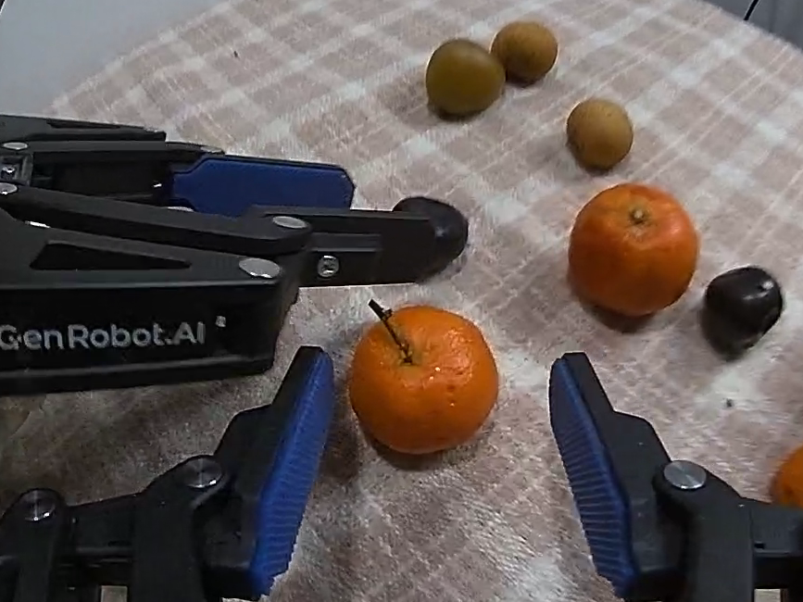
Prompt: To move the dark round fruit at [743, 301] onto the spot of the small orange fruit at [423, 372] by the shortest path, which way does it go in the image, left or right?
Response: Left

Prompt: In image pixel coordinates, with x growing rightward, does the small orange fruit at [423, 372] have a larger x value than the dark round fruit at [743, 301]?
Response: No

